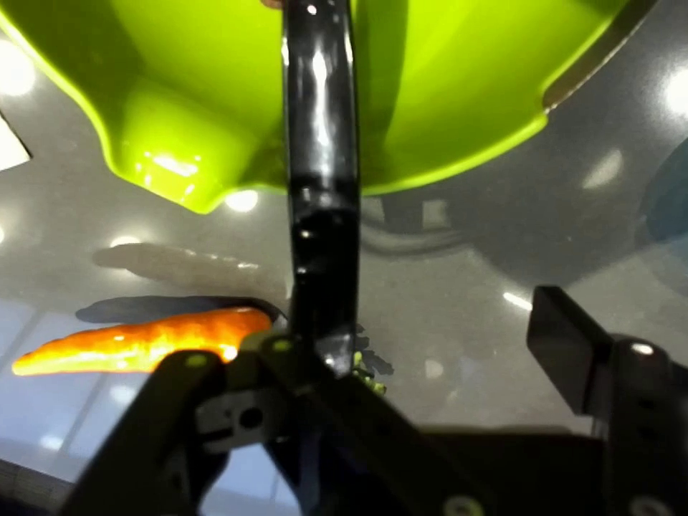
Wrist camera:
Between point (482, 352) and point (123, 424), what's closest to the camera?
Point (123, 424).
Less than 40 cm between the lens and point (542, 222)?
Yes.
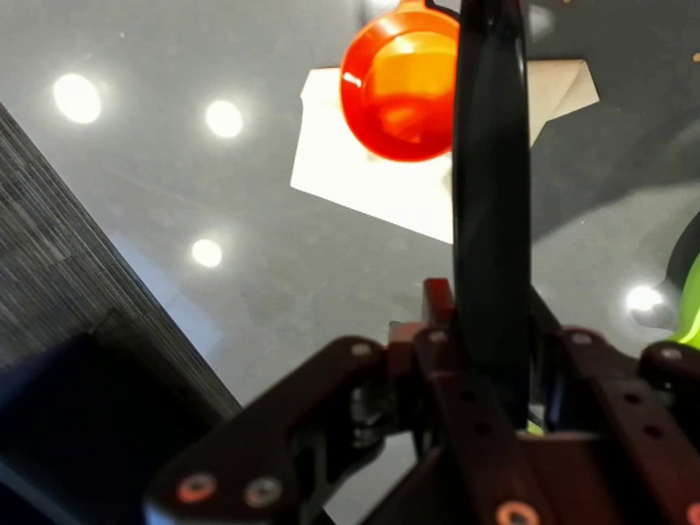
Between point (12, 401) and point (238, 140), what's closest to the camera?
Point (238, 140).
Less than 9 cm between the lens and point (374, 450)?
No.
